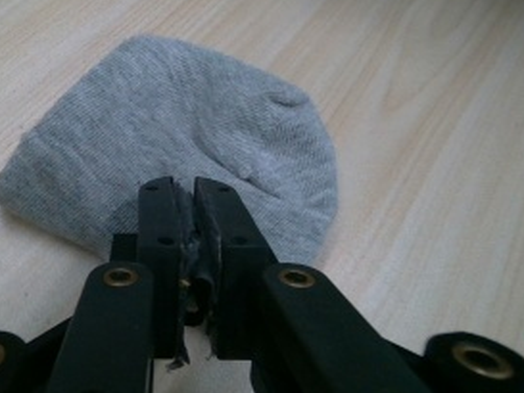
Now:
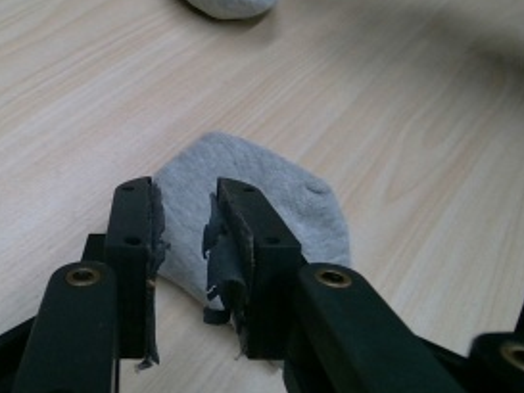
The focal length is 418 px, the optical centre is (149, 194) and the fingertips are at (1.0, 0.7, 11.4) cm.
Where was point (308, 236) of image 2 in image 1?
[277, 169]
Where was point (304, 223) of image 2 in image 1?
[271, 151]
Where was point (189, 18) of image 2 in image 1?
out of view
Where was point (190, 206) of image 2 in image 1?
[108, 150]
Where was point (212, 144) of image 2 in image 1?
[135, 54]
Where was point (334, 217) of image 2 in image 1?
[315, 138]
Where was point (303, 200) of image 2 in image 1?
[267, 118]
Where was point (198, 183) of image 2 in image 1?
[116, 113]
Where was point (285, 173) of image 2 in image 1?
[240, 83]
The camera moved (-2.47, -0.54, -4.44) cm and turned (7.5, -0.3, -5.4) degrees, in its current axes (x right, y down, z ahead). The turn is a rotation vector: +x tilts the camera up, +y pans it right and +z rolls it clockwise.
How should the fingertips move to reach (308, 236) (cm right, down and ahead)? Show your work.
Same point in image 1: (277, 169)
Lens distortion: small
Corrected for the turn = (277, 169) rotated by (-7.5, 0.3, 5.4) degrees = (279, 236)
Disparity in x = 279 - 308 = -29 px
Pixels from centre = 279 - 149 = 130 px
Depth = (focal length * move right - pixels from centre * move ahead) / disparity = (418 * (-2.47) - 130 * (-4.44)) / (-29) = (-1032.46 - (-577.2)) / (-29) = -455.26 / (-29) = 15.7 cm
Right of the camera = (x - centre x) * depth / focal length = (308 - 149) * 15.7 / 418 = 6.0 cm
Down from the camera = (y - centre y) * depth / focal length = (236 - 194) * 15.7 / 418 = 1.6 cm
From the fingertips = (right, down, depth) - fingertips = (6.0, 1.6, 15.7) - (1.0, 0.7, 11.4) = (5.0, 0.9, 4.3) cm
Between the fingers? no
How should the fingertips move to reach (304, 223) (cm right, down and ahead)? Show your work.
Same point in image 1: (271, 151)
Lens distortion: small
Corrected for the turn = (271, 151) rotated by (-7.5, 0.3, 5.4) degrees = (274, 218)
Disparity in x = 274 - 304 = -30 px
Pixels from centre = 274 - 149 = 125 px
Depth = (focal length * move right - pixels from centre * move ahead) / disparity = (418 * (-2.47) - 125 * (-4.44)) / (-30) = (-1032.46 - (-555)) / (-30) = -477.46 / (-30) = 15.9 cm
Right of the camera = (x - centre x) * depth / focal length = (304 - 149) * 15.9 / 418 = 5.9 cm
Down from the camera = (y - centre y) * depth / focal length = (223 - 194) * 15.9 / 418 = 1.1 cm
From the fingertips = (right, down, depth) - fingertips = (5.9, 1.1, 15.9) - (1.0, 0.7, 11.4) = (4.9, 0.4, 4.5) cm
Between the fingers? no
